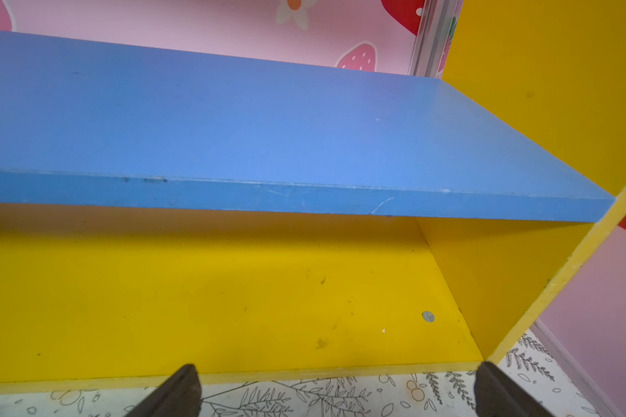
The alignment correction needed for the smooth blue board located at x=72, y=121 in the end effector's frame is 4 inches to the left and 3 inches up.
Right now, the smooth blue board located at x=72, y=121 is 6 inches from the gripper tips.
